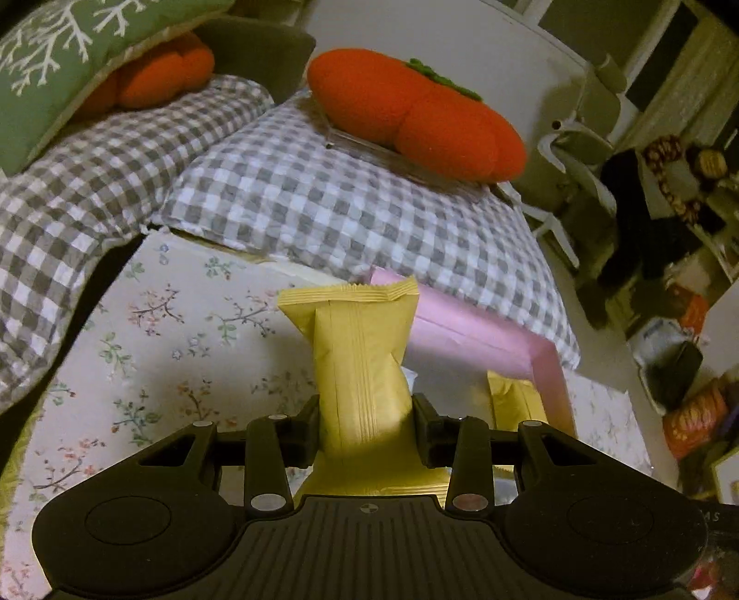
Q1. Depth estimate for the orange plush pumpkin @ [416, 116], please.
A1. about 36.0cm

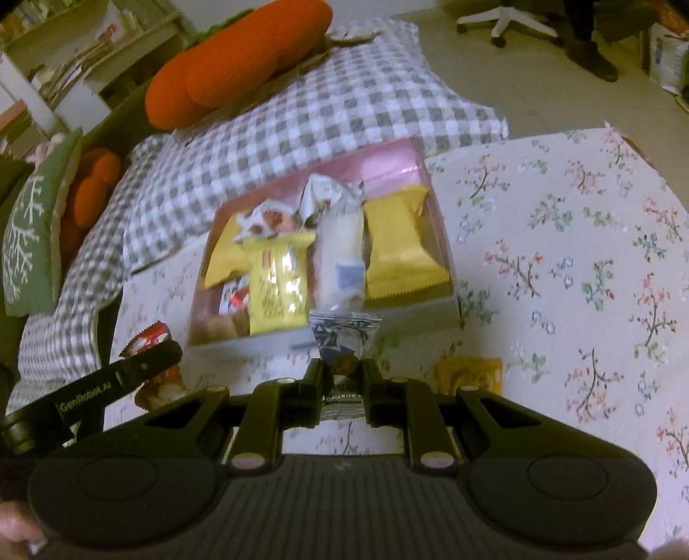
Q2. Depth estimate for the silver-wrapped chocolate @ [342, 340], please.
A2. about 14.0cm

